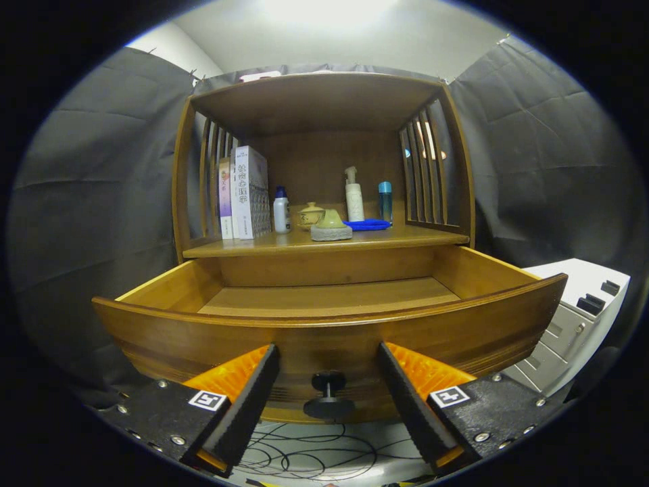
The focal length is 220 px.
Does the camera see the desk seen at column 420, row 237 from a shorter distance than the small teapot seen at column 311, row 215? yes
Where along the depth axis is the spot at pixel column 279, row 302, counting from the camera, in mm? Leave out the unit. 394
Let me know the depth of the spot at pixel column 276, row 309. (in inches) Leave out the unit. 14.3
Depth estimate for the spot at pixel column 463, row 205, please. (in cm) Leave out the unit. 34.5
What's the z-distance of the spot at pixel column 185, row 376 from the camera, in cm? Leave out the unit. 15.7
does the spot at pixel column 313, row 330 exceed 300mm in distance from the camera no
